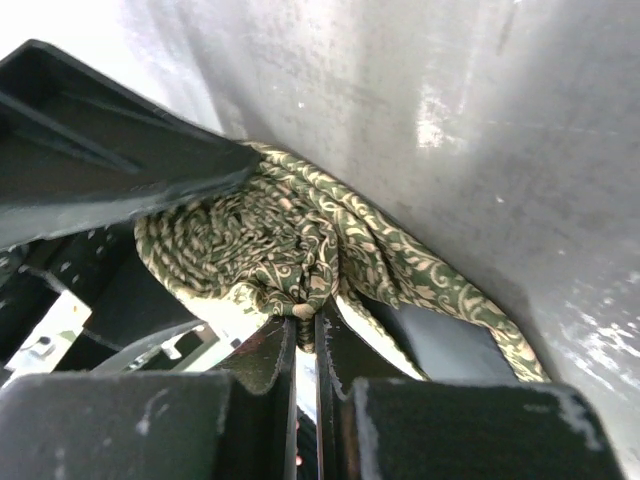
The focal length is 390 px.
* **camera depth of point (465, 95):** 6.6 centimetres
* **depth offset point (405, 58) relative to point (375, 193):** -3.5 centimetres
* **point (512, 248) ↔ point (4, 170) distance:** 13.4 centimetres
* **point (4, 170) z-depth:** 10.9 centimetres
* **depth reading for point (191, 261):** 13.2 centimetres
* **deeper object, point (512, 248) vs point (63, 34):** point (63, 34)
